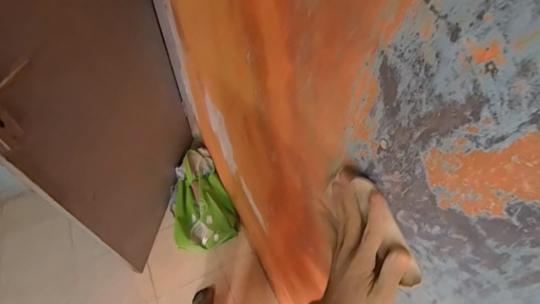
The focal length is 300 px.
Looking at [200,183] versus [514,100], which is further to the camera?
[200,183]

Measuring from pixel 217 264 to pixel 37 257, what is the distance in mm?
819

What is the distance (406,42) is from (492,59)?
58mm

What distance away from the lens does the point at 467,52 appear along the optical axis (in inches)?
6.54

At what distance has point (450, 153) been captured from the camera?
20.0cm

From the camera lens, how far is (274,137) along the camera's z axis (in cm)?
55.0

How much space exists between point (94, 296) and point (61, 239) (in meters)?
0.309

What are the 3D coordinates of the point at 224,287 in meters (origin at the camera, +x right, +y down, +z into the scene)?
(-0.218, 0.648, 1.446)

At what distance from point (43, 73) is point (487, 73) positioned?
107.2 cm

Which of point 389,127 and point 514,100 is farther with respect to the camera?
point 389,127

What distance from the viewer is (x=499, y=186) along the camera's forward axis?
17.7 centimetres

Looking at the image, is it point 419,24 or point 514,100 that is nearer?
point 514,100

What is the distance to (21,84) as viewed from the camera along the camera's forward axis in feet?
2.730

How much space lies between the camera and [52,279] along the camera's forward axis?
4.561 feet

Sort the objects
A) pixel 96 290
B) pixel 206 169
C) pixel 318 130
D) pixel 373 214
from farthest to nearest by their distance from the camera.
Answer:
pixel 206 169 > pixel 96 290 > pixel 318 130 > pixel 373 214

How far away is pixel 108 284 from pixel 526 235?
5.145 feet

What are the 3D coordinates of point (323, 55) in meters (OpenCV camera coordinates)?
(0.053, -0.097, 0.302)

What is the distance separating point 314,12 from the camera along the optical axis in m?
0.289

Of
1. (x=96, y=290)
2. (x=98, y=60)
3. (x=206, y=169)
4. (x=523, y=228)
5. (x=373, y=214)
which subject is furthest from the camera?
(x=206, y=169)

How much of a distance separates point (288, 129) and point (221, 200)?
46.56 inches

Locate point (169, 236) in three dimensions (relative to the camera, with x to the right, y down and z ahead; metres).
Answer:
(-0.496, 0.413, 1.485)

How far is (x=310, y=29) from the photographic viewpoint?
303 mm

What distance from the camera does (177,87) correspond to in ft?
5.362
